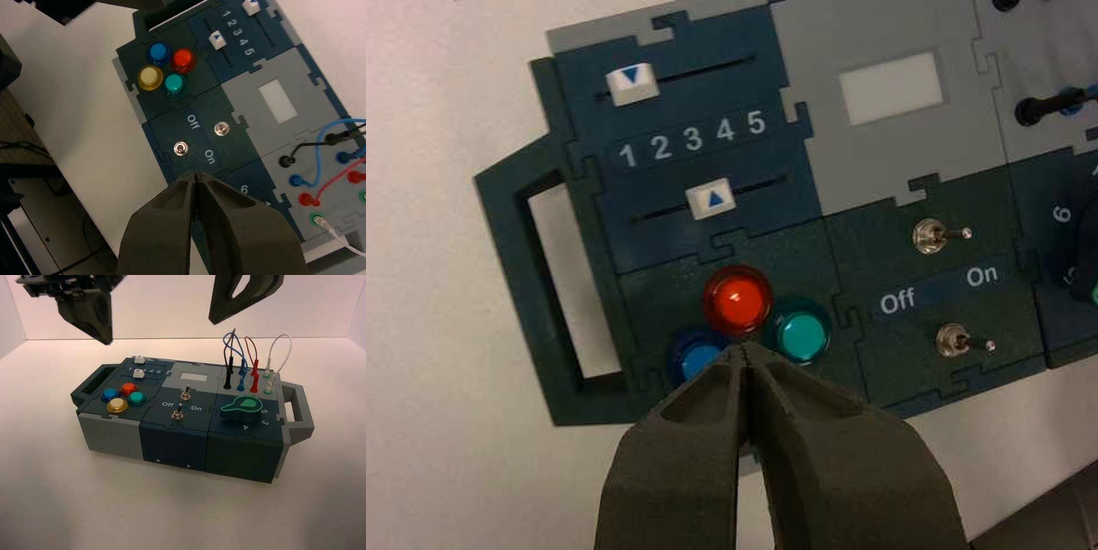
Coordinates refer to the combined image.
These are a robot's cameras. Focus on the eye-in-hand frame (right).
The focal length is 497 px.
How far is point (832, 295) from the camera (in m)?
0.236
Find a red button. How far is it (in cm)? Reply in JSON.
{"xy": [739, 301], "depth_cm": 22.0}
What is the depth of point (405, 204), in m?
0.288
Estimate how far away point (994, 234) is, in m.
0.245
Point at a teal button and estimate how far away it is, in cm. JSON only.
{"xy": [798, 334], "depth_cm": 22.5}
